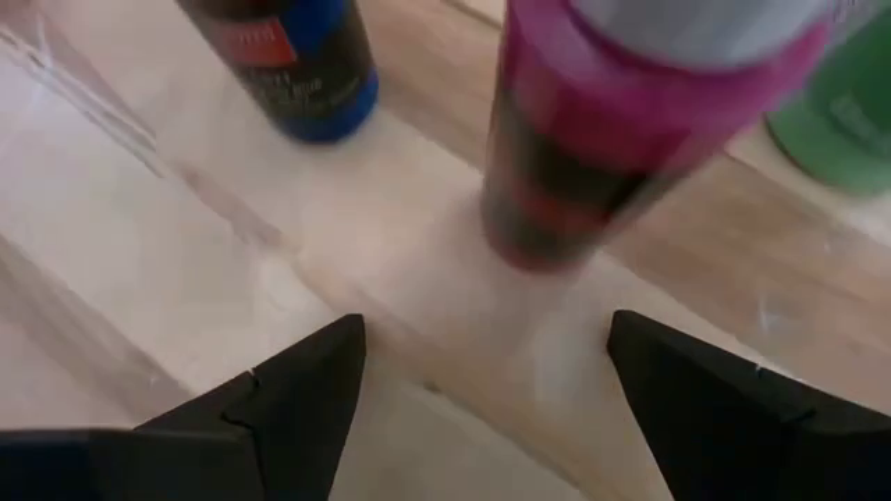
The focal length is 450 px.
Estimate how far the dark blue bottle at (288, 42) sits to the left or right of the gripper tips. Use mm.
43 mm to the left, more or less.

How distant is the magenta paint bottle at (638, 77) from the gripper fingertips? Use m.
About 0.074 m from the magenta paint bottle at (638, 77).

